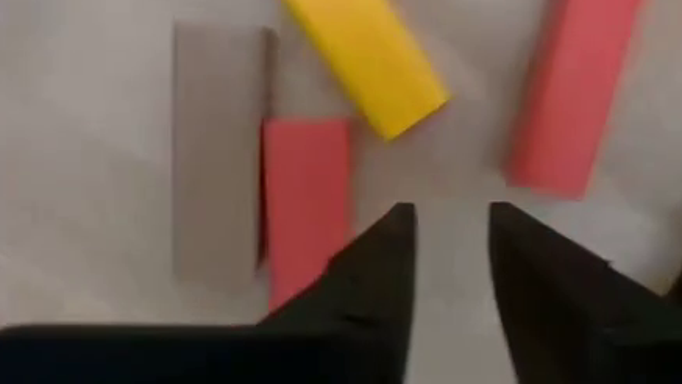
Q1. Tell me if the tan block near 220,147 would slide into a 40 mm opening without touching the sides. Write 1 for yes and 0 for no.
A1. 1

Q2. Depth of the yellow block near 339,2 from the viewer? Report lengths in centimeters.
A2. 13.7

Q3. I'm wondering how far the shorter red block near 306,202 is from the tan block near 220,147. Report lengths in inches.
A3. 1.1

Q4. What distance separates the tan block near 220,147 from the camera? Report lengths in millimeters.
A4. 142

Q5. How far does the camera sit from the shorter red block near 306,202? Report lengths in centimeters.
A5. 14.7

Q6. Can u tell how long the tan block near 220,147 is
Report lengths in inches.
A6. 3.0

